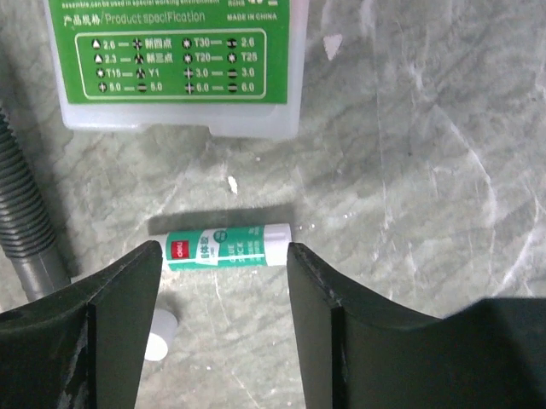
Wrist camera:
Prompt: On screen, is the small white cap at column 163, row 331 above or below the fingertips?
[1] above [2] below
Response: 2

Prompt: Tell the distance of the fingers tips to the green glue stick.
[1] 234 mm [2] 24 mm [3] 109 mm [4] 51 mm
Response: 2

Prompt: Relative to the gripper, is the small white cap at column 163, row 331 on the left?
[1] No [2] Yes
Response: 2

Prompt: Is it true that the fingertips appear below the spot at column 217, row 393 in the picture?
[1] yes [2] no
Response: 2

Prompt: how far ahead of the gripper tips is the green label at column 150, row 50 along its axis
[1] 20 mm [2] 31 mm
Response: 2

